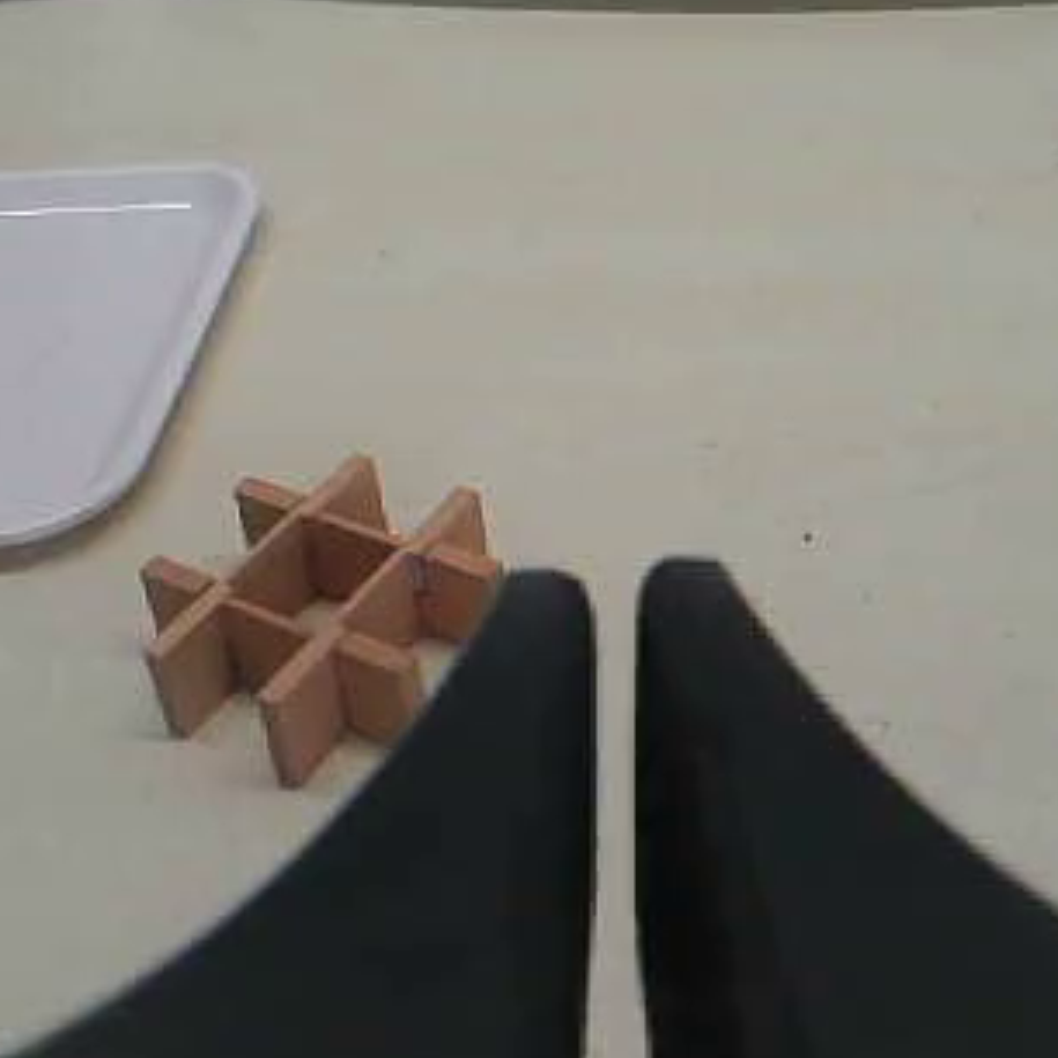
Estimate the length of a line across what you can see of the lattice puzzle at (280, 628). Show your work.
Real span ≈ 8.1 cm
Opposite edges: (149, 668), (498, 564)
Apparent span = √((498 − 149)² + (668 − 564)²) = 364 px
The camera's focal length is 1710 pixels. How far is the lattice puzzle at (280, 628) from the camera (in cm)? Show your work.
Distance from the camera = focal length × real span ÷ apparent span = 1710 × 8.1 ÷ 364 = 38.1 cm
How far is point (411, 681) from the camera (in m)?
0.366
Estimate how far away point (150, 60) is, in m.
0.710
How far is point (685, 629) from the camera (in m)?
0.104
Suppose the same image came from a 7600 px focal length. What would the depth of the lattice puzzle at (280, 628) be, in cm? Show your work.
Distance from the camera = focal length × real span ÷ apparent span = 7600 × 8.1 ÷ 364 = 169.1 cm
